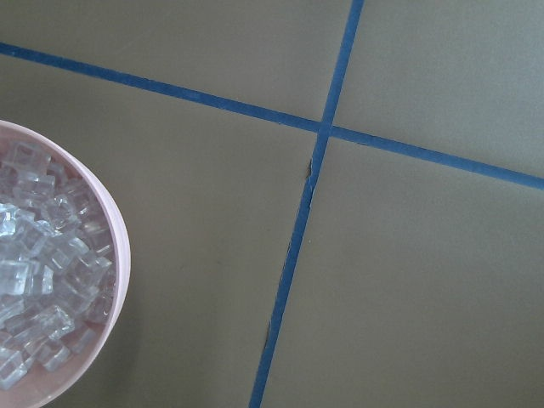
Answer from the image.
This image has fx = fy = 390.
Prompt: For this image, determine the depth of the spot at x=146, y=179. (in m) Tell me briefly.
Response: The spot at x=146, y=179 is at a depth of 0.354 m.

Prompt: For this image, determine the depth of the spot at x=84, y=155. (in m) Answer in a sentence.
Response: From where the picture was taken, the spot at x=84, y=155 is about 0.355 m away.

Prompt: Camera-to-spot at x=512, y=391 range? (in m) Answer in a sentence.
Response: The distance between the lens and the spot at x=512, y=391 is 0.352 m.

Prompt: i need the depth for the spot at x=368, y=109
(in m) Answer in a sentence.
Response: In this image, the depth of the spot at x=368, y=109 is roughly 0.354 m.

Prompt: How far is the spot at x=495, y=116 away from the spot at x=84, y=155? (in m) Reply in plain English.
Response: Straight-line distance, the spot at x=495, y=116 to the spot at x=84, y=155: 0.372 m.

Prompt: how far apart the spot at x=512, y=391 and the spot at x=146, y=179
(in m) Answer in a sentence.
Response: Going straight from the spot at x=512, y=391 to the spot at x=146, y=179 covers 0.381 m.

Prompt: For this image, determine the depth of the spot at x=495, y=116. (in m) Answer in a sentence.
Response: Relative to the camera, the spot at x=495, y=116 sits at a depth of 0.354 m.

